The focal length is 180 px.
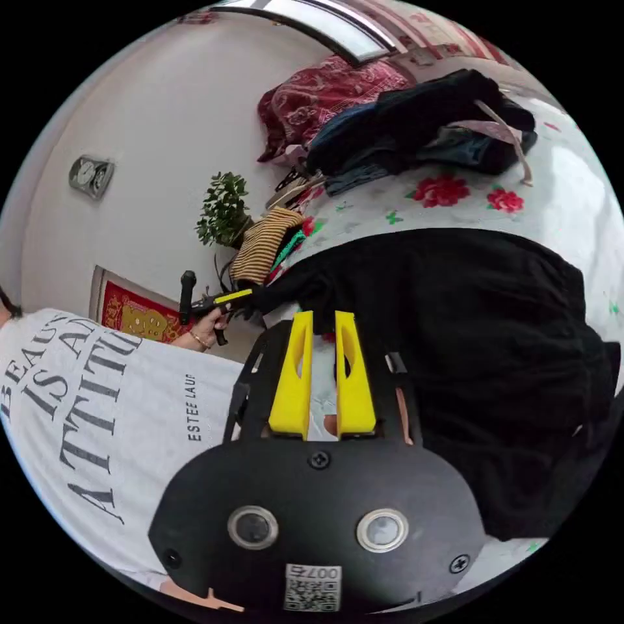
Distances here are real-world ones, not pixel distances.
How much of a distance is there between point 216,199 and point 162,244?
0.590m

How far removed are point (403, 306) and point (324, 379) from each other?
220 mm

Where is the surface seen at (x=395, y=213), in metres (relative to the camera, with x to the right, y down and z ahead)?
(0.218, -0.275, 0.409)

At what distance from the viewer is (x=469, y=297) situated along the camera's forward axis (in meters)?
0.221

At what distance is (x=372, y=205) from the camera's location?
19.22 inches

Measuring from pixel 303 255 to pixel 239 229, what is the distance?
579mm

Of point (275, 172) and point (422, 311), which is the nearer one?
point (422, 311)

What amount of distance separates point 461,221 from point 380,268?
0.208 m

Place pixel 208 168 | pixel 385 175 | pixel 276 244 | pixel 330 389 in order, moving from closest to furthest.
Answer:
pixel 330 389 → pixel 385 175 → pixel 276 244 → pixel 208 168

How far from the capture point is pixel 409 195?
1.289 feet

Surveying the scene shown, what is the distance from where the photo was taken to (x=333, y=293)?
1.463 ft

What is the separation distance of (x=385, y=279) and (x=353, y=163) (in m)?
0.523

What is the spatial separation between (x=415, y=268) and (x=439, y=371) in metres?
0.189

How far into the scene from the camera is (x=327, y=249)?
0.510 m

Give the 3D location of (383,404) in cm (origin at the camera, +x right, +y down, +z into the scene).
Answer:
(2.8, 3.4, 6.4)

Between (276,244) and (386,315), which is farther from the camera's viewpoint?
(276,244)

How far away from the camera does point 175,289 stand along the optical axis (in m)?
1.233

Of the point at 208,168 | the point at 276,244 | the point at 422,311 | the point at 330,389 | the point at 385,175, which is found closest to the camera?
the point at 422,311

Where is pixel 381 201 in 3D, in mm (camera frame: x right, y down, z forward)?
(205, -349, 465)

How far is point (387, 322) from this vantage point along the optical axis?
1.047 ft

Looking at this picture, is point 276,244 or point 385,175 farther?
point 276,244

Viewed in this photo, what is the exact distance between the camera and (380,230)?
1.404 feet

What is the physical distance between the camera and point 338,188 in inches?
25.58
